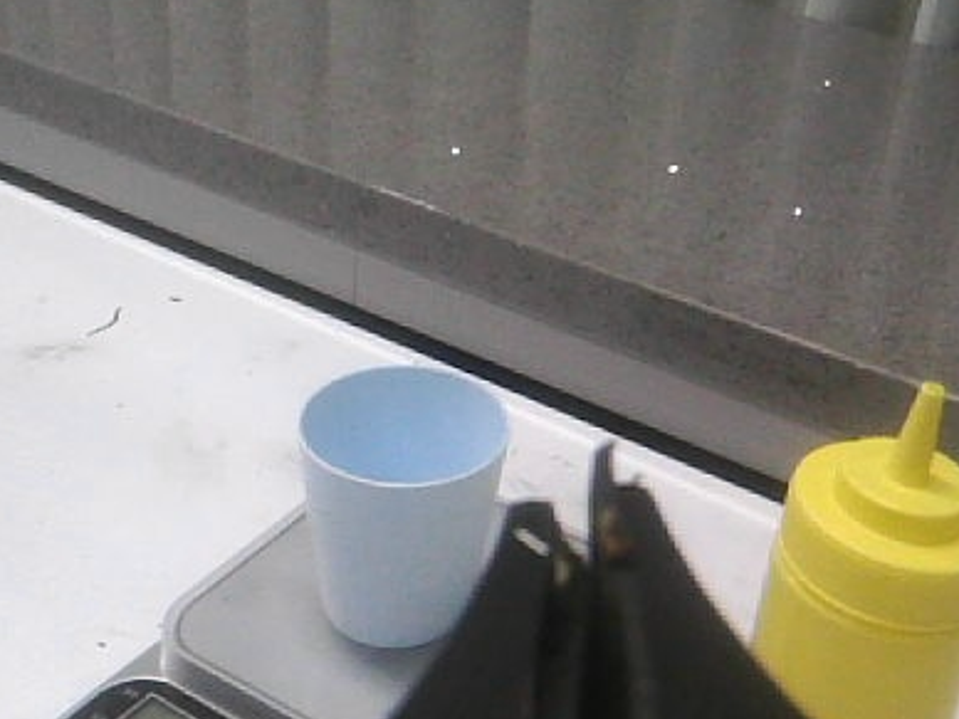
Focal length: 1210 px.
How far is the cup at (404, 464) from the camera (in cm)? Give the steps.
Real size ≈ 10.1 cm
Edges: (404, 366), (404, 646)
Apparent size = 646 − 366 = 280 px
Distance from the camera = focal length × real size / apparent size = 1210 × 10.1 / 280 = 43.6 cm
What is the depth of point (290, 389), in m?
0.669
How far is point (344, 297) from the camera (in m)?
0.747
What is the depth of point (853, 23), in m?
1.188
